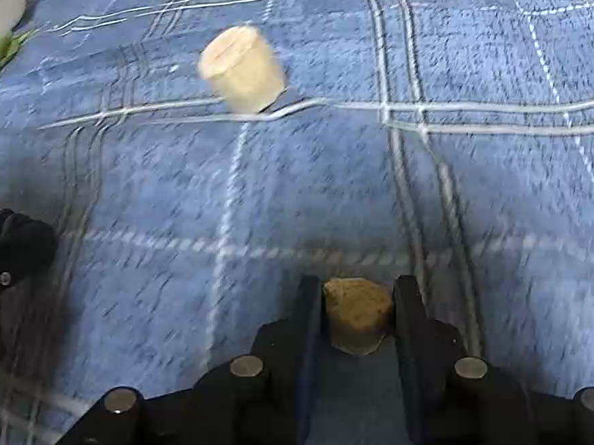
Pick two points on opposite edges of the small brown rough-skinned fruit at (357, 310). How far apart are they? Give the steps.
Physical size ≈ 2.3 cm
Opposite edges: (357, 277), (357, 356)
Apparent size = 356 - 277 = 79 px
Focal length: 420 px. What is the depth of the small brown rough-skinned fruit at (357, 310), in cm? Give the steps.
Depth = focal length · physical size / apparent size = 420 · 2.3 / 79 = 12.2 cm
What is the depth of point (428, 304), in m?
0.124
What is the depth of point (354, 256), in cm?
13.7
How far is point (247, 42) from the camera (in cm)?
17.2
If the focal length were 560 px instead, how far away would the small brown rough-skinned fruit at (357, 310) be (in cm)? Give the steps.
Depth = focal length · physical size / apparent size = 560 · 2.3 / 79 = 16.3 cm
